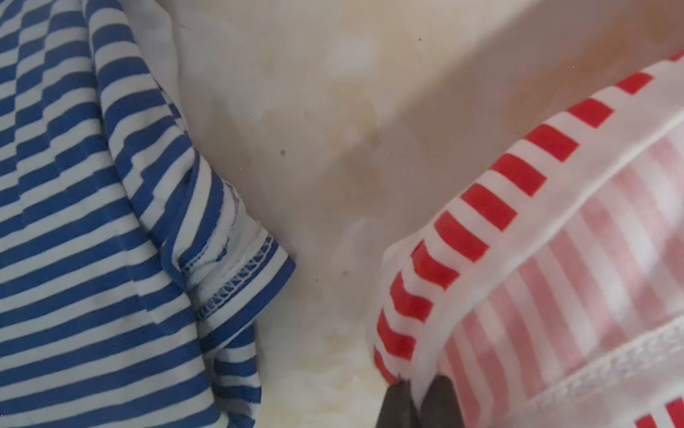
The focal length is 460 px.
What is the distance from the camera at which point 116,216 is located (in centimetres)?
14.6

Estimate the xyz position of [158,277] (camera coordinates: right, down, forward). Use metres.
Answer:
(-0.053, 0.016, 0.149)

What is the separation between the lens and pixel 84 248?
6.10 inches

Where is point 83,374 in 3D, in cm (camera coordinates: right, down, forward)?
(-8.1, 4.7, 16.9)

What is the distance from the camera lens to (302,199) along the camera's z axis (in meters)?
0.152

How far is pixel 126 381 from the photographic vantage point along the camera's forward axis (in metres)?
0.163

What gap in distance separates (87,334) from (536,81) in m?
0.157

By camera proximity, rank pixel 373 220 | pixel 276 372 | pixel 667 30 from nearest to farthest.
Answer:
pixel 667 30 < pixel 373 220 < pixel 276 372

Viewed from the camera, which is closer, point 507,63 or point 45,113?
point 507,63

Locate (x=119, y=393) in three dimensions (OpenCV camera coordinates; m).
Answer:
(-0.068, 0.051, 0.164)

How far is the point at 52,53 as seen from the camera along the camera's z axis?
0.144 metres

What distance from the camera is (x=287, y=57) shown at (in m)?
0.145

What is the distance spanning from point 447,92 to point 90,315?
130mm

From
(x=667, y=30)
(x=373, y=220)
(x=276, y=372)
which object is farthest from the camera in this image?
(x=276, y=372)

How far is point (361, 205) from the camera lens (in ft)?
0.475

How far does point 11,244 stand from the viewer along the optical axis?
16.5 cm

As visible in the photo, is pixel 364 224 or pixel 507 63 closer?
pixel 507 63

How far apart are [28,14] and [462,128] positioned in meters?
0.137

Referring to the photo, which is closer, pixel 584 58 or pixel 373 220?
pixel 584 58

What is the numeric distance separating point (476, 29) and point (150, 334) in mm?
131

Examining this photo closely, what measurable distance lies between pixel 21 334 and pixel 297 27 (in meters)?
0.132

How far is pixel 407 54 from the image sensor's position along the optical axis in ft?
0.426

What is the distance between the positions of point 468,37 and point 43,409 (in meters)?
0.181
